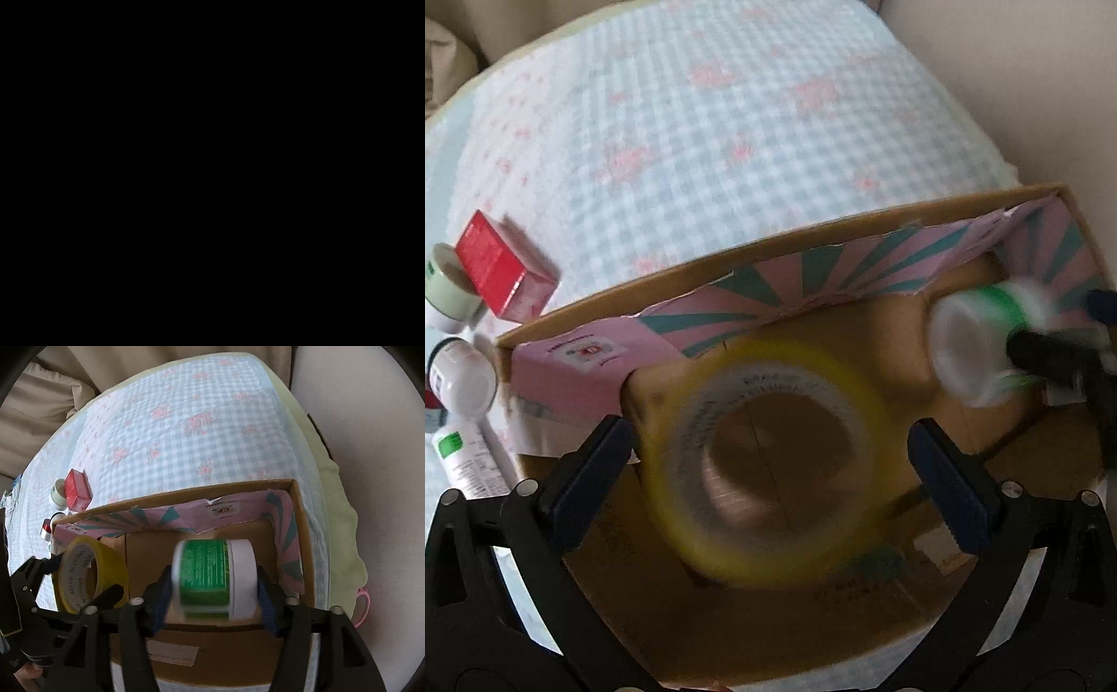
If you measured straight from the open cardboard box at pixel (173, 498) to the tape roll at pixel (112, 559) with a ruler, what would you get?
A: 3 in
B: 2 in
A

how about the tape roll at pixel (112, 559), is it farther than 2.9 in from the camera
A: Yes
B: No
A

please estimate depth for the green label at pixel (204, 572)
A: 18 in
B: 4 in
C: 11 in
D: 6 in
B

